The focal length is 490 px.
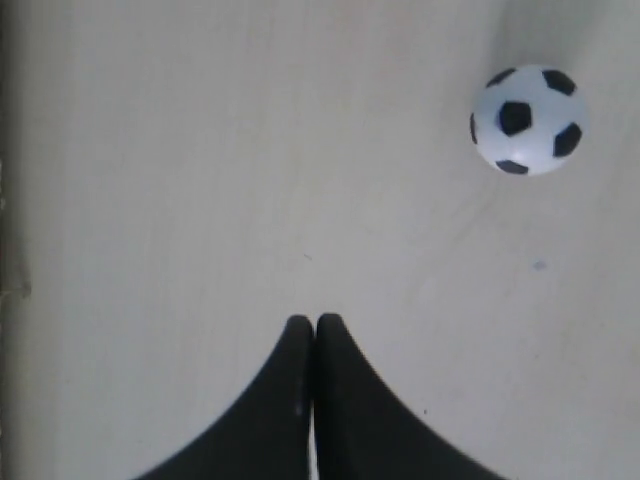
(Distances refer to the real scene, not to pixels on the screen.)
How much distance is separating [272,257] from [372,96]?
0.253 feet

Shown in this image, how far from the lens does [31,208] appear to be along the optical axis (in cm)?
21.1

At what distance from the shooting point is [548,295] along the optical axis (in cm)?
20.0

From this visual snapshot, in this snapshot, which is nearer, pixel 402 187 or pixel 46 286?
pixel 402 187

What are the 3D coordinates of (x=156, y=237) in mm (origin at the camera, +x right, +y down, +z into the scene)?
(-69, 7, 210)

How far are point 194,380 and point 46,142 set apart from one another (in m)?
0.123

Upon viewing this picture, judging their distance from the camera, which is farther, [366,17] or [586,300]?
[586,300]

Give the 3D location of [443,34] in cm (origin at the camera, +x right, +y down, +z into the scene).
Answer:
(4.3, -6.4, 17.1)

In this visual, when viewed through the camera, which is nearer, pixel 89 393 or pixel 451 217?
pixel 451 217

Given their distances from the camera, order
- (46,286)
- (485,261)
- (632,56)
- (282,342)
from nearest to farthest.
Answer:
(282,342) → (632,56) → (485,261) → (46,286)

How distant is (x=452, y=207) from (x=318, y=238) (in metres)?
0.054

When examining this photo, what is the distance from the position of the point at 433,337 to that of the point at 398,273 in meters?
0.034

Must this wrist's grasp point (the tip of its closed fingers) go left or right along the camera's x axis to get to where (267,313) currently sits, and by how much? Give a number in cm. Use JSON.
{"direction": "left", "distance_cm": 2.2}

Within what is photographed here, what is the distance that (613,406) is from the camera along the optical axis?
0.215 metres

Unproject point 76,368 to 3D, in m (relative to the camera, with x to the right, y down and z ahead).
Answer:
(-0.116, 0.071, 0.239)

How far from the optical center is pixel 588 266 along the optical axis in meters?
0.194

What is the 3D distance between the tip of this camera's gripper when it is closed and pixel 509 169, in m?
0.085

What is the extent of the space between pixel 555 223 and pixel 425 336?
0.070 m

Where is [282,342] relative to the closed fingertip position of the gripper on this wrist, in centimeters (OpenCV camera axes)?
(-0.7, -0.7, -2.0)

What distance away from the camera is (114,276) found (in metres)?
0.218

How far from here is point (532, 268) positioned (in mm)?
197

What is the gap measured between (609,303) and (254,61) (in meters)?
0.168

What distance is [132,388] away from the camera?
0.239 meters

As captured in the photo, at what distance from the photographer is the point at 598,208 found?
0.610 feet

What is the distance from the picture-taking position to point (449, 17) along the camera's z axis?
0.554 feet

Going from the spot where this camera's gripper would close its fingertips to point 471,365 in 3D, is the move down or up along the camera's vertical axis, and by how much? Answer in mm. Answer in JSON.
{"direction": "down", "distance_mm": 31}

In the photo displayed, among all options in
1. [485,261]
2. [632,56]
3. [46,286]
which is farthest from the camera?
[46,286]
